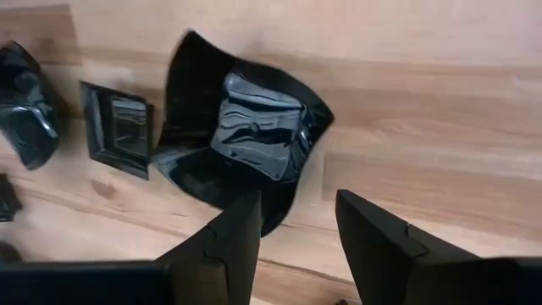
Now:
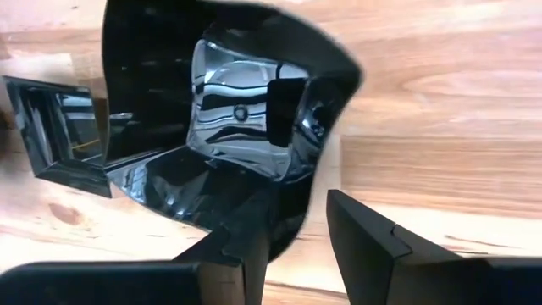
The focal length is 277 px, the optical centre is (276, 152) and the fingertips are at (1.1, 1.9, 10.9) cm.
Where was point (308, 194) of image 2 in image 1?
[294, 192]
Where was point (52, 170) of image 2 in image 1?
[103, 154]
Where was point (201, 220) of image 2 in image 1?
[218, 201]
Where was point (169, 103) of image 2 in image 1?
[205, 116]
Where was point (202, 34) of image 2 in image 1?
[232, 68]
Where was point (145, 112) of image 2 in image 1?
[186, 120]
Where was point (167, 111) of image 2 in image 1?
[200, 120]
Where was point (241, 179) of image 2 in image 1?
[249, 176]
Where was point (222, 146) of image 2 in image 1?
[238, 150]
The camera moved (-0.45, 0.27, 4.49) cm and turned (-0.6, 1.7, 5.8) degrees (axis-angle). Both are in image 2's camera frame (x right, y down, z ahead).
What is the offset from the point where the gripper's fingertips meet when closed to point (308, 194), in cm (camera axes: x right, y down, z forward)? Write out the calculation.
Same point in image 1: (294, 192)
Lens distortion: small
Without the rotation = (294, 192) rotated by (0.6, -1.7, -5.8) degrees = (290, 187)
Parallax in x = 290 - 308 = -18 px
Pixels from centre = 290 - 276 = 14 px
Depth = (focal length * move right - pixels from centre * move ahead) / parallax = (277 * (-0.45) - 14 * 4.49) / (-18) = (-124.65 - 62.86) / (-18) = -187.51 / (-18) = 10.4 cm
Right of the camera = (x - centre x) * depth / focal length = (308 - 276) * 10.4 / 277 = 1.2 cm
Down from the camera = (y - centre y) * depth / focal length = (194 - 152) * 10.4 / 277 = 1.6 cm
Offset = (right, down, depth) - fingertips = (1.2, 1.6, 10.4) - (1.1, 1.9, 10.9) = (0.1, -0.3, -0.5) cm
Is that point where the fingertips would close? yes
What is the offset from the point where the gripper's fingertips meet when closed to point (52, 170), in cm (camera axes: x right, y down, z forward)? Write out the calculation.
Same point in image 1: (103, 154)
Lens distortion: small
Without the rotation = (103, 154) rotated by (0.6, -1.7, -5.8) degrees = (92, 169)
Parallax in x = 92 - 52 = 40 px
Pixels from centre = 92 - 276 = -184 px
Depth = (focal length * move right - pixels from centre * move ahead) / parallax = (277 * (-0.45) - (-184) * 4.49) / 40 = (-124.65 - (-826.16)) / 40 = 701.51 / 40 = 17.5 cm
Right of the camera ~ -14.4 cm
Down from the camera ~ 1.2 cm
Offset = (right, down, depth) - fingertips = (-14.4, 1.2, 17.5) - (1.1, 1.9, 10.9) = (-15.5, -0.7, 6.6) cm
Is that point where the fingertips would close? no
